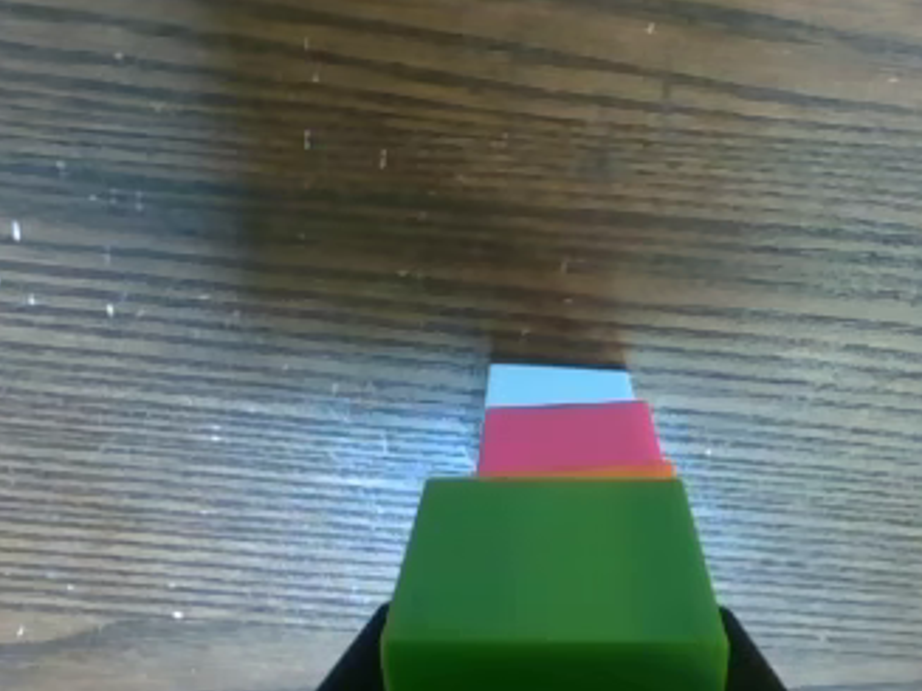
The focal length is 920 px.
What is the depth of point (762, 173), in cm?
15.8
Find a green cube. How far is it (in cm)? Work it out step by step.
Position in the image: (556, 644)
Endpoints: (384, 675), (723, 675)
Size in the image = 723 - 384 = 339 px
Actual size ≈ 2.7 cm
Distance from the camera = focal length · actual size / size in the image = 920 · 2.7 / 339 = 7.3 cm
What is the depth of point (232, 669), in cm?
19.2
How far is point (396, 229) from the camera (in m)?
0.160
